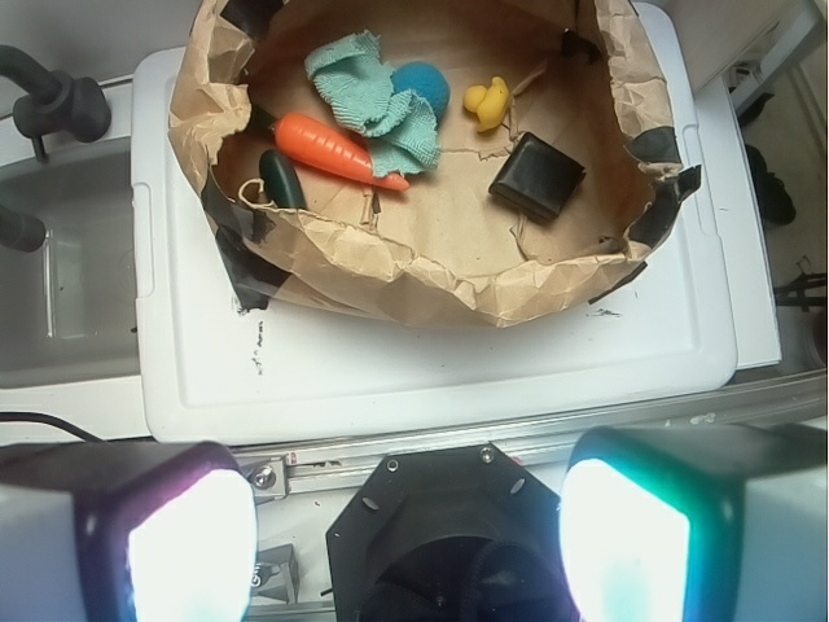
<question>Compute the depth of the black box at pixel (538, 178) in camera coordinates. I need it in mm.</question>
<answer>277</answer>
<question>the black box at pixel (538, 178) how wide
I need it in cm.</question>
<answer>4.9</answer>
